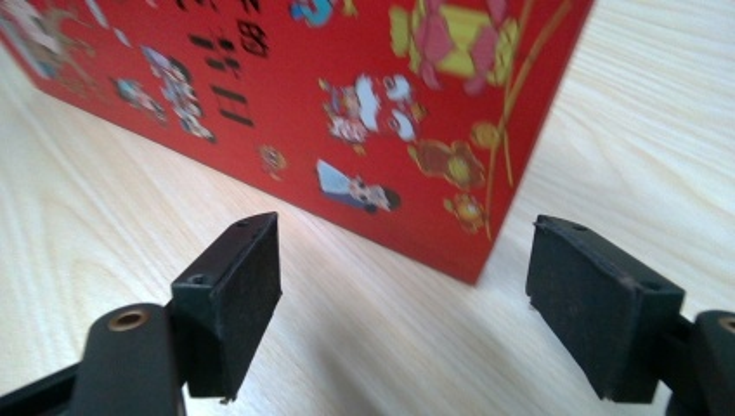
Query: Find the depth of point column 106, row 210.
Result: roughly 15.4 cm
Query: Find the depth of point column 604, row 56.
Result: roughly 18.9 cm
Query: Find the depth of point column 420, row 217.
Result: roughly 9.5 cm
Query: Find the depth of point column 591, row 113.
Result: roughly 16.7 cm
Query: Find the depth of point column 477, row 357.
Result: roughly 11.3 cm
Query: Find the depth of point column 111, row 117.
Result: roughly 17.8 cm
